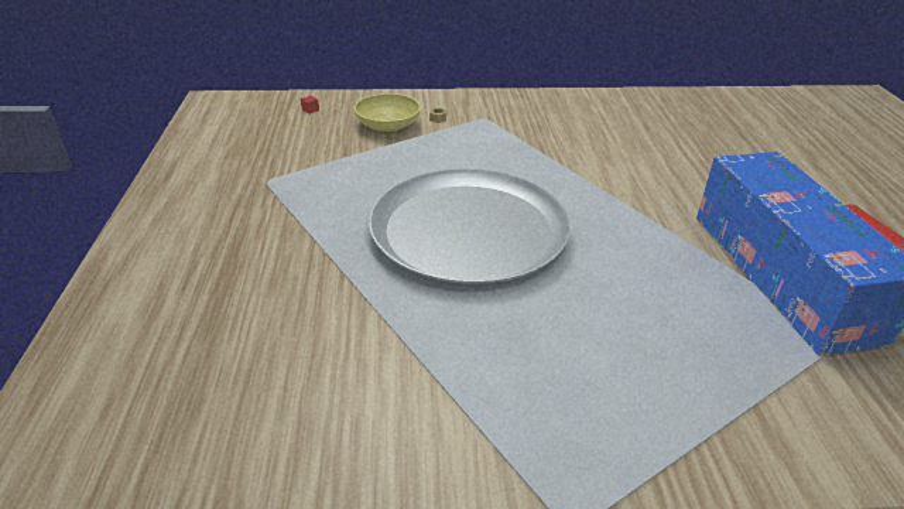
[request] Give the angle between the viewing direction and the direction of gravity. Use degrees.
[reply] 53
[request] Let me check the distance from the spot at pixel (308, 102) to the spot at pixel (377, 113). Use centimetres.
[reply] 10.8
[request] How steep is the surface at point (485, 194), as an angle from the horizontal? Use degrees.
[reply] 1
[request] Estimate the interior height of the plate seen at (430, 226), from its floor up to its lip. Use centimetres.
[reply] 1.5
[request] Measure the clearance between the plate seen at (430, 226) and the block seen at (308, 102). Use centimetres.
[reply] 28.3
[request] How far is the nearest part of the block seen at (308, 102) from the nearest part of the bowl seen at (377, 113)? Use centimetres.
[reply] 7.3
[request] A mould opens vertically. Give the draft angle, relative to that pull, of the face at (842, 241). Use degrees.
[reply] 90
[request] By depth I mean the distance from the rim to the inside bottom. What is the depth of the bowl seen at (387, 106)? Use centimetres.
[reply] 2.7
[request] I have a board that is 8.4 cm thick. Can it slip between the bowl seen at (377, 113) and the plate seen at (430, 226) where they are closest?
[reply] Yes.
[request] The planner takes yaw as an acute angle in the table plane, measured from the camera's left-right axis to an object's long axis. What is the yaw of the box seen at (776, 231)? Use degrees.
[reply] 79
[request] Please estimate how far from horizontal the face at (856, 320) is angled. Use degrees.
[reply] 90
